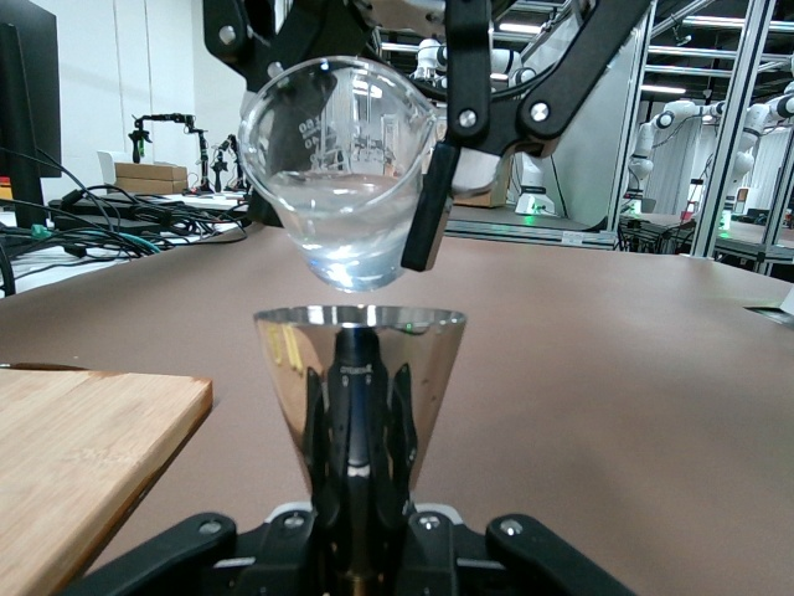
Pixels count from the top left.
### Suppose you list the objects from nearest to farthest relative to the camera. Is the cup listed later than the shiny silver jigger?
yes

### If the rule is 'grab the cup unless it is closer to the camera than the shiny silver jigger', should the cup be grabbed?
yes

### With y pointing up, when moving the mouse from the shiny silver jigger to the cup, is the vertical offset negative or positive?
positive

